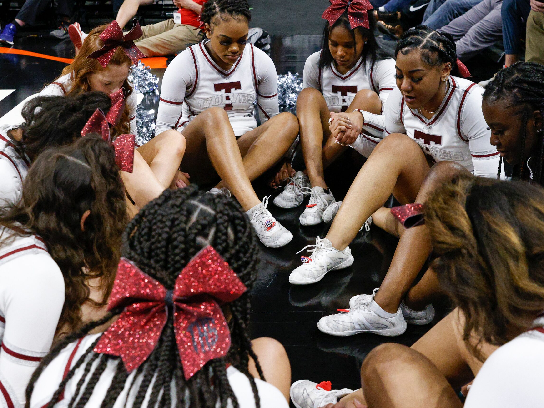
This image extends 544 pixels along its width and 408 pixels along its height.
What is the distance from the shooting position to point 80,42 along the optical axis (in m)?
2.67

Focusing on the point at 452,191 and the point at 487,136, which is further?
the point at 487,136

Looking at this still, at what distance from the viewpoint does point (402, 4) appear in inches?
255

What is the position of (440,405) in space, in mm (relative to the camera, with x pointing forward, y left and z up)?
(1335, -391, -467)

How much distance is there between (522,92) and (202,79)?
1668mm

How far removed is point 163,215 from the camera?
1070 millimetres

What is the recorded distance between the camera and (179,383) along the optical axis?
99 centimetres

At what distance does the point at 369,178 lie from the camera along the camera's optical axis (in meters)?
2.34

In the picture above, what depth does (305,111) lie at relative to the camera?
3020mm

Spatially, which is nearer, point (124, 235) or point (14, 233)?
point (124, 235)

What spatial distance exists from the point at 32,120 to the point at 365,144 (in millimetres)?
1605

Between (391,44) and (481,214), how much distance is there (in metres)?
5.15

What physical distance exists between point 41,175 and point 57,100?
62cm

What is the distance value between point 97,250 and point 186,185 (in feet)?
4.53

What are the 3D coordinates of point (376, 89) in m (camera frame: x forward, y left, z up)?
(3.18, -0.58, 0.63)

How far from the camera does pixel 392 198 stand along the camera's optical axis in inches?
120

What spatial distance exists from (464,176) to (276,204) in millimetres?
1796

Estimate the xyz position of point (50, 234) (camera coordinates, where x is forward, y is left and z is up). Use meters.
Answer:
(1.39, 0.52, -0.07)

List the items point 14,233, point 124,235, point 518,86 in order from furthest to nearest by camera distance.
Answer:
point 518,86
point 14,233
point 124,235

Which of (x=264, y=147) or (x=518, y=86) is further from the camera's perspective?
(x=264, y=147)

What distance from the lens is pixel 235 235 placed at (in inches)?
43.6

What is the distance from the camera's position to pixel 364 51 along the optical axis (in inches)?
123

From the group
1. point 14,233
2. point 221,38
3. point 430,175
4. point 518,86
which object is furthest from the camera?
point 221,38
